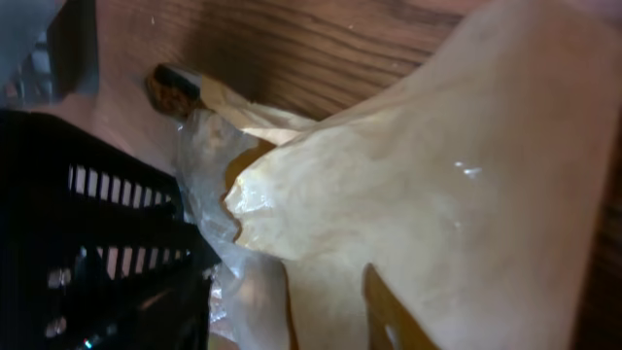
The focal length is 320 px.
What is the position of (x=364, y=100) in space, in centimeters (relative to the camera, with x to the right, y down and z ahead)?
(2.0, -2.6, 11.3)

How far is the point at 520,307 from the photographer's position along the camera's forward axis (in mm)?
84

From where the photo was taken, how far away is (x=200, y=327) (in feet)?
0.283

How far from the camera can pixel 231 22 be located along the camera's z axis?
0.540 ft

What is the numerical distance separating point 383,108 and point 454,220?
0.133 feet

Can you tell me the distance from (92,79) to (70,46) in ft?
0.135

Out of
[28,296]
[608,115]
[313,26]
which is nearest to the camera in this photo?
[608,115]

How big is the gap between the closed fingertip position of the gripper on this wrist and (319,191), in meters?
0.033

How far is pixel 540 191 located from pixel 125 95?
0.335 metres

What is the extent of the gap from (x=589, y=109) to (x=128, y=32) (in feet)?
1.054

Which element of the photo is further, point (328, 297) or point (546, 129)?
point (328, 297)

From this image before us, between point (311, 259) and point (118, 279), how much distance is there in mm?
72

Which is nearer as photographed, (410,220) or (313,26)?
(410,220)

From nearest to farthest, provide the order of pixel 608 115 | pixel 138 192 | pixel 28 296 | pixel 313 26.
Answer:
pixel 608 115 < pixel 28 296 < pixel 313 26 < pixel 138 192

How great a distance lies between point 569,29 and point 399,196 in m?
0.058

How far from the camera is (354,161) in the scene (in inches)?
4.11

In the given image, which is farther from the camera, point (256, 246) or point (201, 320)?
point (256, 246)

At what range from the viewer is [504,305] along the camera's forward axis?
0.283ft

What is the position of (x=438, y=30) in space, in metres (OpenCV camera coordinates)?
(0.038, -0.042, 0.092)

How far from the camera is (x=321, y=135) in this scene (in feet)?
0.354

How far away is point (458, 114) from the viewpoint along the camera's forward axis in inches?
3.44

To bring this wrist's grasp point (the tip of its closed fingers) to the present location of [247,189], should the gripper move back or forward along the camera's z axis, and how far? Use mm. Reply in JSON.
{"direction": "forward", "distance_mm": 20}

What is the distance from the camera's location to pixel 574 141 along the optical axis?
0.236ft

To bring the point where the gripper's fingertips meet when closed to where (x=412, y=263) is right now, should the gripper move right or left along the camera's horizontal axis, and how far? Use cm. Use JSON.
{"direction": "right", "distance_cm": 3.4}

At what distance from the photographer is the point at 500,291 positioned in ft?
0.284

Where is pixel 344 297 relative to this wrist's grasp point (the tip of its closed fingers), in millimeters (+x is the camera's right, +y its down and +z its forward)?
(13, 9, 17)

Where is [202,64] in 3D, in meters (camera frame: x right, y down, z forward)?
(-0.064, -0.066, 0.191)
